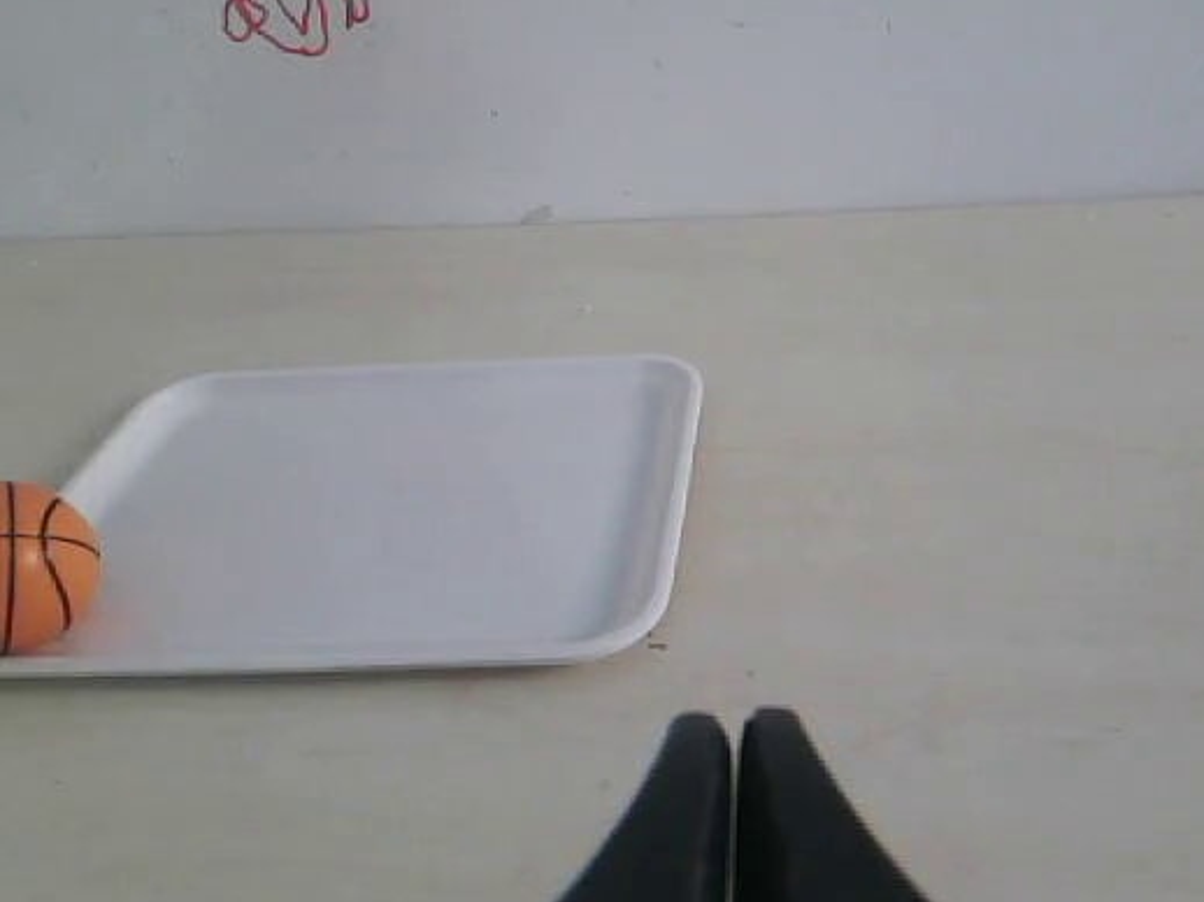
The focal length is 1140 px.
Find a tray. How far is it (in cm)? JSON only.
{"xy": [393, 514], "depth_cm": 45.9}
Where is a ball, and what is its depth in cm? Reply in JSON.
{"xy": [40, 563], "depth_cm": 38.9}
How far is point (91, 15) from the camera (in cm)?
65.1
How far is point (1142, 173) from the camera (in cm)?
63.4
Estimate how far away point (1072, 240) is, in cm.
60.2
